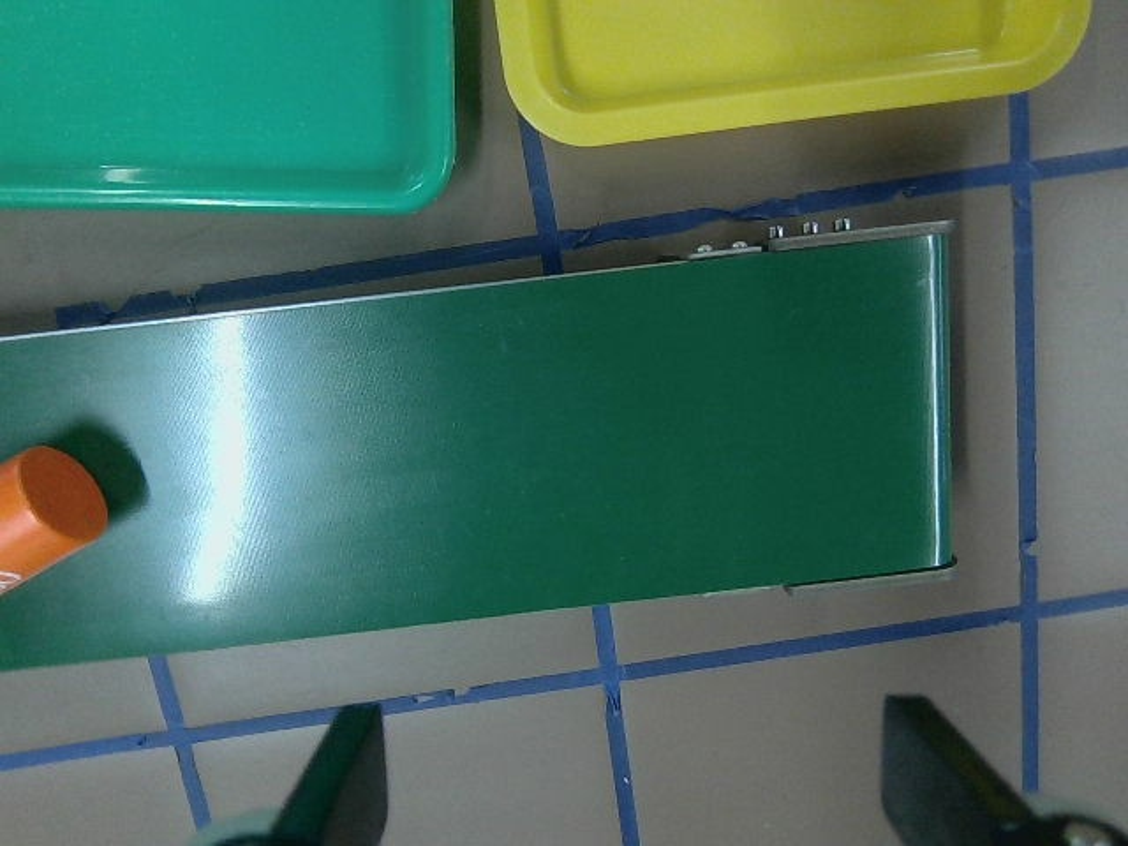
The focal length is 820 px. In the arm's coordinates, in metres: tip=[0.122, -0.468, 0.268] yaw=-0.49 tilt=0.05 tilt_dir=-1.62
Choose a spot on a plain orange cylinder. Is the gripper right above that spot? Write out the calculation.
Plain orange cylinder: pixel (53, 503)
Going straight down, the gripper lands at: (586, 483)
Offset right in the image: about -0.221 m
Offset up in the image: about 0.001 m
Image right, in the arm's axes = (cos(yaw), sin(yaw)) = (cos(-0.49), sin(-0.49)) = (0.882, -0.471)
Image up, in the arm's axes = (-sin(yaw), cos(yaw)) = (0.471, 0.882)
Move = offset right * image right + offset up * image up = -0.221 * (0.882, -0.471) + 0.001 * (0.471, 0.882) = (-0.194, 0.105) m
New position = tip + move = (0.122, -0.468) + (-0.194, 0.105) = (-0.072, -0.363) m
Length of the move = sqrt((-0.194)^2 + 0.105^2) = 0.221 m
Lined up (within 0.02 m)? 0.221 >= 0.02, so no
